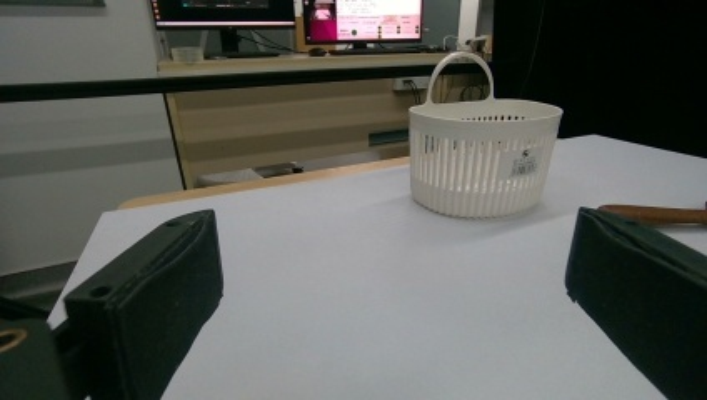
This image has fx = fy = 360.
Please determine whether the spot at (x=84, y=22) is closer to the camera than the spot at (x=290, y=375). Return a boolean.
False
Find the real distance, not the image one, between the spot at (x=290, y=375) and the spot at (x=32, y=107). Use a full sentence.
The 3D distance between the spot at (x=290, y=375) and the spot at (x=32, y=107) comes to 138.2 cm.
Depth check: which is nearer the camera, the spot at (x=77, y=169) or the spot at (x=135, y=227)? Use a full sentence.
For the spot at (x=77, y=169) versus the spot at (x=135, y=227), closer to the camera is the spot at (x=135, y=227).
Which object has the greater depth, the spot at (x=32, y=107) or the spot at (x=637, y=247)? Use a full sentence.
Comparing the spot at (x=637, y=247) and the spot at (x=32, y=107), the more distant object is the spot at (x=32, y=107).
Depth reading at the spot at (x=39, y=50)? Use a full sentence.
Looking through the camera, the spot at (x=39, y=50) is about 105.9 cm away.
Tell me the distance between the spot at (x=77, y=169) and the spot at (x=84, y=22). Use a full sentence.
The 3D distance between the spot at (x=77, y=169) and the spot at (x=84, y=22) comes to 46.3 cm.
